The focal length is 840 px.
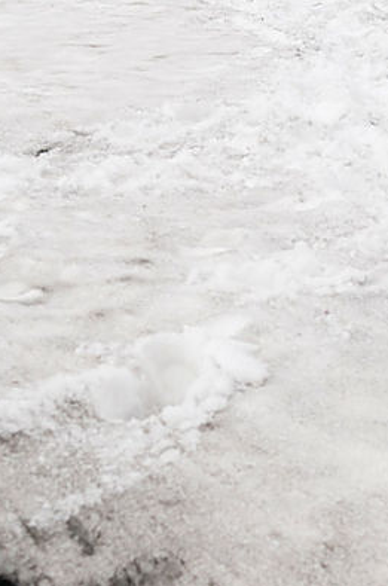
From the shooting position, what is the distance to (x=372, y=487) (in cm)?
270

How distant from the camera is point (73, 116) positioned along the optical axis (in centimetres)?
551

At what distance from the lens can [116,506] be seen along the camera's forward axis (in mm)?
2622

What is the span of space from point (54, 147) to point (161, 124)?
0.75 m

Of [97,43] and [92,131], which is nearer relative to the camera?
[92,131]

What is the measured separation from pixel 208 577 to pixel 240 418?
702 millimetres

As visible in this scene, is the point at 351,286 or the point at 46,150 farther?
the point at 46,150

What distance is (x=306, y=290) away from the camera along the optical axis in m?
3.72

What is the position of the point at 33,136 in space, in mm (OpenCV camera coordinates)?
(-973, -956, 5196)

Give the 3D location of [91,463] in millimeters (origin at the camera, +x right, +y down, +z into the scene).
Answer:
(-331, 555, 2775)

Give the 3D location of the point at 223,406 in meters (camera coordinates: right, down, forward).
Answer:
(0.11, 0.41, 3.04)

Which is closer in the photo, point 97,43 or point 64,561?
point 64,561

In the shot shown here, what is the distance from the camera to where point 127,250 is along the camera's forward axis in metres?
4.03

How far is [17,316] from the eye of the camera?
351cm

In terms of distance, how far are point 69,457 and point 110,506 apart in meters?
0.26

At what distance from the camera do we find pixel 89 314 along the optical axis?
3.54 m

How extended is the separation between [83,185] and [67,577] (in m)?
2.63

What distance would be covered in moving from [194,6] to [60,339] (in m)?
5.90

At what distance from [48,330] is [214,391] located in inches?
30.0

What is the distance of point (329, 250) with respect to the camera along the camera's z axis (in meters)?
4.02

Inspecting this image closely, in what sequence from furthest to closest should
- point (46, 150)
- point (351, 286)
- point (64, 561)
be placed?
point (46, 150) → point (351, 286) → point (64, 561)

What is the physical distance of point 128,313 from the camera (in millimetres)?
3553

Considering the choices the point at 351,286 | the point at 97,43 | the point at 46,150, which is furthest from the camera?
the point at 97,43
